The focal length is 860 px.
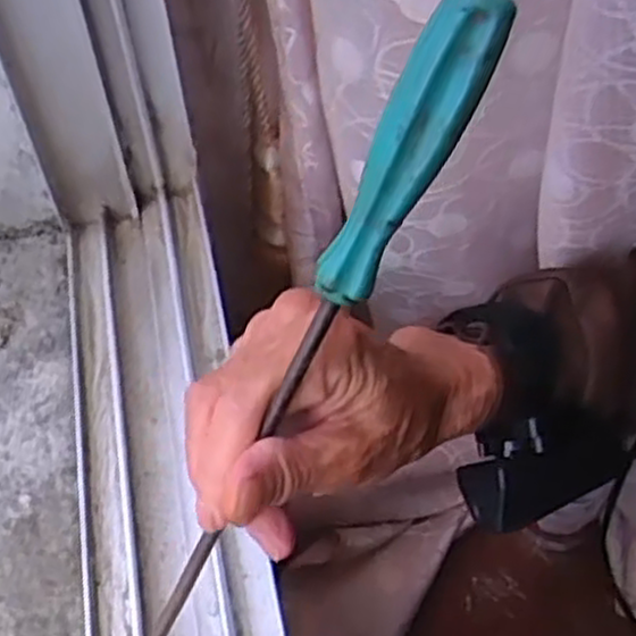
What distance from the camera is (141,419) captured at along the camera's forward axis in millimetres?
439

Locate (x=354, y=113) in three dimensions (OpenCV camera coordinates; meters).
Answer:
(0.019, -0.108, 0.460)

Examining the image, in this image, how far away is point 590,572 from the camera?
0.673 metres

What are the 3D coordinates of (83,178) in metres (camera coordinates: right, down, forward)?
(-0.138, -0.082, 0.510)

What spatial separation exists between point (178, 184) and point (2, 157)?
0.104 meters

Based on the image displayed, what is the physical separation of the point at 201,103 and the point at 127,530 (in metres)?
0.317

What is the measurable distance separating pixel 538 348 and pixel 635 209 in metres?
0.077

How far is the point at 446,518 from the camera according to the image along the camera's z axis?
0.679 metres

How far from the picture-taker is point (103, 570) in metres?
0.384

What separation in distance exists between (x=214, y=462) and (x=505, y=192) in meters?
0.276

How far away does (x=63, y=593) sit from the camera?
38.8cm

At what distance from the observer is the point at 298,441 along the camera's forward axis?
292 mm

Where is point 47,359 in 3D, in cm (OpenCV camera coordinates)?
(-15.3, 2.3, 48.2)

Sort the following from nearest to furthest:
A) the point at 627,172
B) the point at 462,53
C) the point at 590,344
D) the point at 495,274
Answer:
the point at 462,53
the point at 627,172
the point at 590,344
the point at 495,274

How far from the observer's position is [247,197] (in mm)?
638

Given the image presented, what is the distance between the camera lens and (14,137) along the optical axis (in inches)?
19.80

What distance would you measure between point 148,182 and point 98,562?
0.235 m

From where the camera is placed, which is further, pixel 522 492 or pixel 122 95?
pixel 122 95

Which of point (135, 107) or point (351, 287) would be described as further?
point (135, 107)

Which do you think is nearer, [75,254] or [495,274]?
[75,254]

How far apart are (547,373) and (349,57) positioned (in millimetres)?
179

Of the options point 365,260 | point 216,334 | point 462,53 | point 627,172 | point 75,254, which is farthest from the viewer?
point 75,254

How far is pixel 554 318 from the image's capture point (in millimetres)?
387
